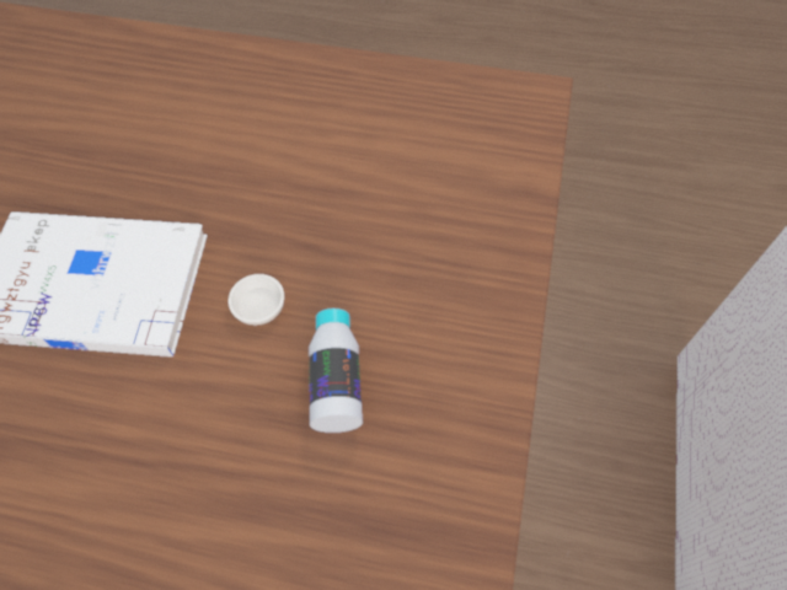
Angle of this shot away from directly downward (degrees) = 30
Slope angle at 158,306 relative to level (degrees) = 0
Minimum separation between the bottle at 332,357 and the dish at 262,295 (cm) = 3.8
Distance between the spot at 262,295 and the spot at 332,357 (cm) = 11.9
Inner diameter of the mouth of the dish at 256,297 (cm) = 4.7
